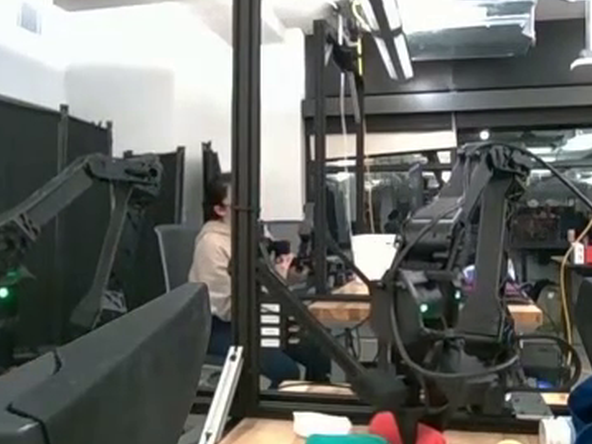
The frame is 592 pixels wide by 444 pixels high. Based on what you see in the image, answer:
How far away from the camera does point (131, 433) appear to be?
0.081 m

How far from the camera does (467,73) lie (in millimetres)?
4417

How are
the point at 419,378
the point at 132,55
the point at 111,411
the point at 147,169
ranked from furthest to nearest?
the point at 132,55 > the point at 147,169 > the point at 419,378 > the point at 111,411

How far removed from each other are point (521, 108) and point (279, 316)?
4054 millimetres

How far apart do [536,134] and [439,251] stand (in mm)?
4239

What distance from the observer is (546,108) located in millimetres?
4275

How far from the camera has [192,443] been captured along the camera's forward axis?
74.2 centimetres

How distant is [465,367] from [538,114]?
4291 millimetres

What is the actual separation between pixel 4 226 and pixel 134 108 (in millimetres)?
3213

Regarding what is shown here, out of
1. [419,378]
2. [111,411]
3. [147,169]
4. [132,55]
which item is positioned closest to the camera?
[111,411]

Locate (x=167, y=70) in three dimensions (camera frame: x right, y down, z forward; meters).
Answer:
(-0.872, -1.042, 3.810)

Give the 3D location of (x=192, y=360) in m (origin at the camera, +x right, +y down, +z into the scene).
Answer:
(-0.019, 0.025, 0.101)

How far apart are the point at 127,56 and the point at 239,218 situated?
3.407 m

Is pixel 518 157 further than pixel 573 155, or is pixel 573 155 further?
pixel 573 155

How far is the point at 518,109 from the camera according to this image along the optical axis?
4326 mm

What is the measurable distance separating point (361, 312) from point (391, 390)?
125.7 cm

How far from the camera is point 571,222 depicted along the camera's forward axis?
3.905 metres

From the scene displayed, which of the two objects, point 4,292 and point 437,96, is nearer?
point 4,292

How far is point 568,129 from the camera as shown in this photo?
14.023 ft

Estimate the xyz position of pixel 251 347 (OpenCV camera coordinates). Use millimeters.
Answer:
(-65, 188, 821)

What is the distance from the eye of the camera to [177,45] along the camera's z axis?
385.3 cm

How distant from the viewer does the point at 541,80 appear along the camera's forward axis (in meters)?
4.248

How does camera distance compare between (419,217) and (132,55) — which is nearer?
(419,217)
